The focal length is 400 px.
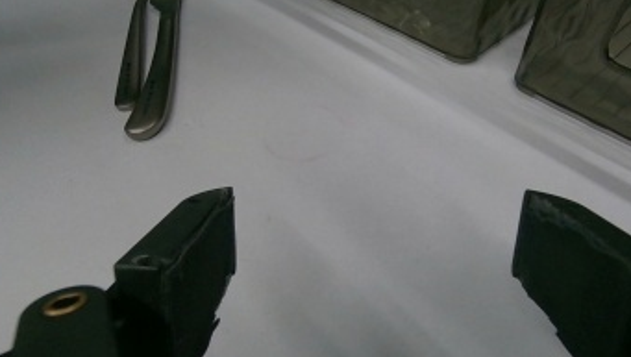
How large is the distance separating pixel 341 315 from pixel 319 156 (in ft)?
0.244

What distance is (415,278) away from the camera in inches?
5.56

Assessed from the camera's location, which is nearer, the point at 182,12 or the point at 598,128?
the point at 598,128

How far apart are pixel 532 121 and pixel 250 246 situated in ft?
0.466

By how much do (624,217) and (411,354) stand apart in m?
0.102

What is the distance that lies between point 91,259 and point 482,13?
0.683ft

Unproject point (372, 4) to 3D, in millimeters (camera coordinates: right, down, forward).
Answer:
(35, -106, 244)

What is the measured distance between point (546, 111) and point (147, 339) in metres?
0.195

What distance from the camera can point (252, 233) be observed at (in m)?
0.160

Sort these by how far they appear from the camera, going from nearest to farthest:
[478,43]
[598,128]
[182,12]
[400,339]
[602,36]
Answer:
[400,339]
[602,36]
[598,128]
[478,43]
[182,12]

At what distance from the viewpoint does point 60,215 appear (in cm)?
17.5

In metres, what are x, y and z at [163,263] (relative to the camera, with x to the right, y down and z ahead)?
(-0.025, 0.014, 0.067)

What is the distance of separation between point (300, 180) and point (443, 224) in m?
0.062

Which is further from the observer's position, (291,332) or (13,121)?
(13,121)

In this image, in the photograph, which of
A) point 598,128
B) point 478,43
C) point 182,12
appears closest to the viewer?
point 598,128

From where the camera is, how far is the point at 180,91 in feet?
0.735

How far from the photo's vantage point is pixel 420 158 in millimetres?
178

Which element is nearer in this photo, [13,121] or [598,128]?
[598,128]

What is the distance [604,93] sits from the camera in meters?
0.169

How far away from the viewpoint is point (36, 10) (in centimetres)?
30.6

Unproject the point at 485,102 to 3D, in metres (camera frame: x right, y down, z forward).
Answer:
(0.085, -0.038, 0.197)

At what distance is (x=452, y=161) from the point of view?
0.175 meters

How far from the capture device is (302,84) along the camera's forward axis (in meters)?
0.219
